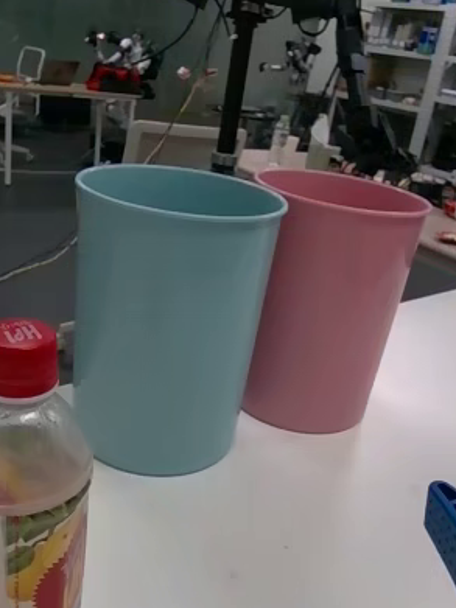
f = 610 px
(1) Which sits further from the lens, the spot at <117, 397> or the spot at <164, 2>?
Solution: The spot at <164, 2>.
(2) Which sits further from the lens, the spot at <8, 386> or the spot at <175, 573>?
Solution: The spot at <175, 573>.
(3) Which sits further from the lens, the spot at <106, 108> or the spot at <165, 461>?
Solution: The spot at <106, 108>.
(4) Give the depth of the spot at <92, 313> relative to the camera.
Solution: 45.2 cm.
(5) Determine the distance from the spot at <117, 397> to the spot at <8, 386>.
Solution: 23.0 cm.
